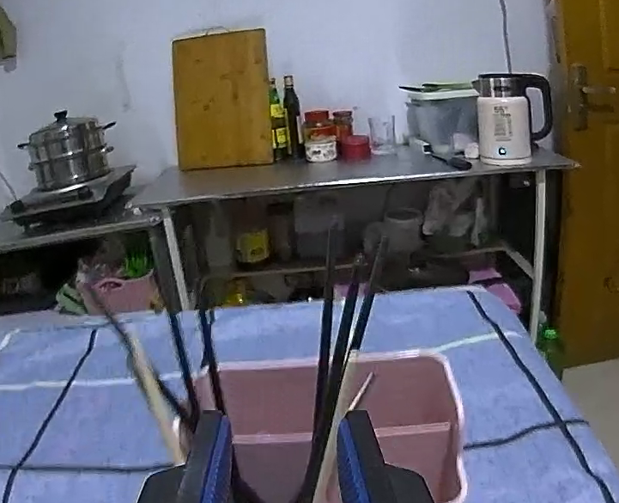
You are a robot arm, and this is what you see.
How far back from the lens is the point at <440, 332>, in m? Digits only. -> 0.58
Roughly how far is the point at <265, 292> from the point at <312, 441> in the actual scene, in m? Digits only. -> 1.53
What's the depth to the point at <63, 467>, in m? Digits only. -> 0.42
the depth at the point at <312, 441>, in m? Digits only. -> 0.25
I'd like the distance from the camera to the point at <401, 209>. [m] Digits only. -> 1.72
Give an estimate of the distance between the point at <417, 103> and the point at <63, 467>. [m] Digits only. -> 1.39
